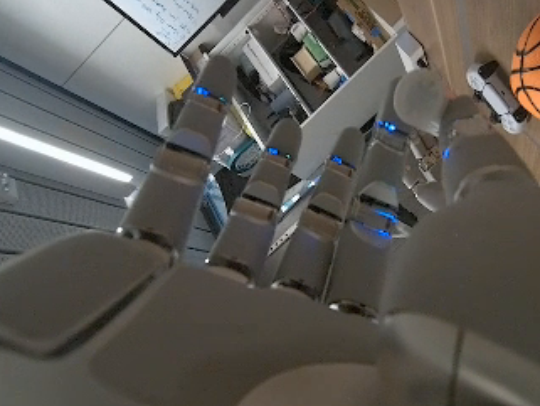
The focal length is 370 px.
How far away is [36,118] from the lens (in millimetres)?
2265

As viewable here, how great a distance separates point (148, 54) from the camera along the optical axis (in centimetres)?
261.8

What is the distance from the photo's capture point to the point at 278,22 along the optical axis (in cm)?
250.0

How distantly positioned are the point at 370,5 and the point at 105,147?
5.721 feet

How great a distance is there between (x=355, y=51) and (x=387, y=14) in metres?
0.293

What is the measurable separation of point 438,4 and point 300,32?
1.735 meters

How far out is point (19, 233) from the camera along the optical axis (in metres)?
1.742

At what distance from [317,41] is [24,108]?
154.8 centimetres

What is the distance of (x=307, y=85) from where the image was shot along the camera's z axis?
7.778 feet

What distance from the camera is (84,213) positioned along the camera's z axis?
6.841 ft

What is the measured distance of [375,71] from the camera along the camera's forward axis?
199.2 centimetres

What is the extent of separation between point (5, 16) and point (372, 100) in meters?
1.923

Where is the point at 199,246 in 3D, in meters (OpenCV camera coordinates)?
(-0.426, 0.265, 2.622)

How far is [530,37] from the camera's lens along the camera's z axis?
0.325 m

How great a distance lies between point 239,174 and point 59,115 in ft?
3.334

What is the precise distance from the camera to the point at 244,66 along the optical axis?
2.648 meters

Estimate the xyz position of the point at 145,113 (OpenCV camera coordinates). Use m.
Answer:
(-0.824, -0.580, 2.908)

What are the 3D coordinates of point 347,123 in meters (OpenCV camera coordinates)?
(0.479, -0.445, 2.217)
